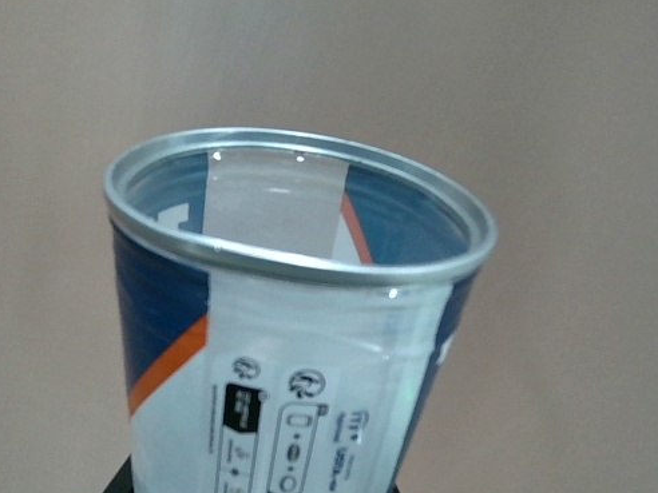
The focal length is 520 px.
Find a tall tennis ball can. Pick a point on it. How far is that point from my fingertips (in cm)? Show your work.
Where the fingertips would meet: at (256, 492), depth: about 16.4 cm
Tall tennis ball can: at (298, 267), depth: about 8.0 cm
Forward = object depth - fingertip depth = 8.0 - 16.4 = -8.4 cm
Right of the fingertips: about 1.2 cm
Down from the fingertips: about -6.7 cm
Total distance = sqrt(forward^2 + right^2 + down^2) = sqrt((-8.4)^2 + 1.2^2 + (-6.7)^2) = 10.8 cm
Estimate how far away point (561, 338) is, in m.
0.279
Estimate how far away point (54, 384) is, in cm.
25.1
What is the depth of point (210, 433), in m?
0.097
